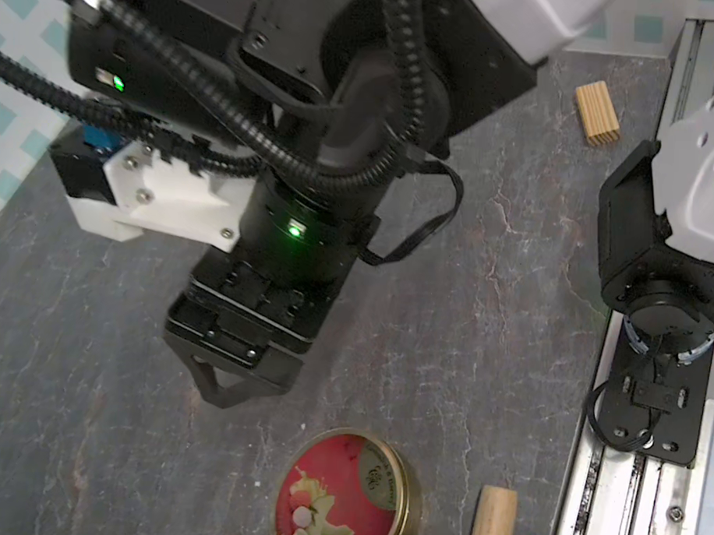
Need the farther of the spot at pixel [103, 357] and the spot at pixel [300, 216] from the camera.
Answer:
The spot at pixel [103, 357].
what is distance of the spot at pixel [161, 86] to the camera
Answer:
~0.220 metres.
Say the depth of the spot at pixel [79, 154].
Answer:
~0.304 metres.
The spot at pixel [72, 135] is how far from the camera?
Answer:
~0.316 metres.
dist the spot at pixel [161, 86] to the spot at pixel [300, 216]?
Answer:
~0.072 metres.
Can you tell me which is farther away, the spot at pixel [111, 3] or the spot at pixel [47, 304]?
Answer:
The spot at pixel [47, 304].
